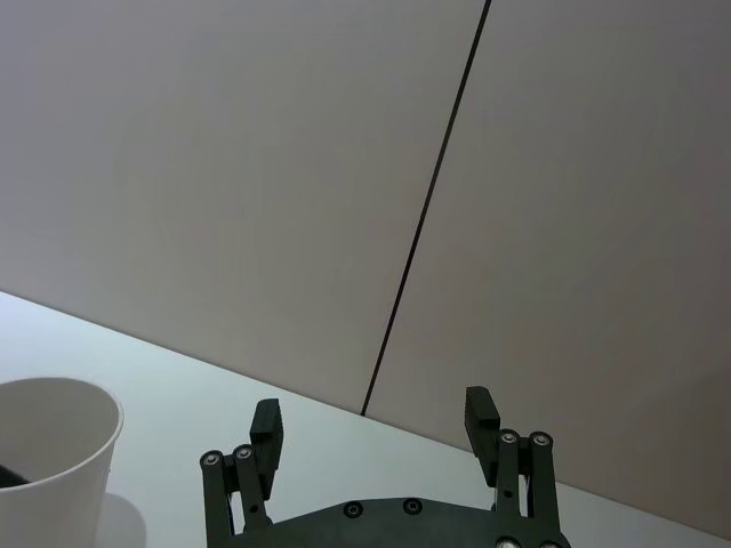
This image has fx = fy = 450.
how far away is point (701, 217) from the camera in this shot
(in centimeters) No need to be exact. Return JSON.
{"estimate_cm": 35}
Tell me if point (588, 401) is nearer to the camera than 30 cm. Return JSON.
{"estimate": false}
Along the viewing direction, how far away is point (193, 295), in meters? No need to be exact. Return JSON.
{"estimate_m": 0.52}
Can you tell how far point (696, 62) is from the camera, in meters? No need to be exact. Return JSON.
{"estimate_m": 0.32}
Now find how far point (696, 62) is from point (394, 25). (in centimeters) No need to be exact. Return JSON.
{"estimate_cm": 22}
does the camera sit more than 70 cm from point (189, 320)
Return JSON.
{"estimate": false}
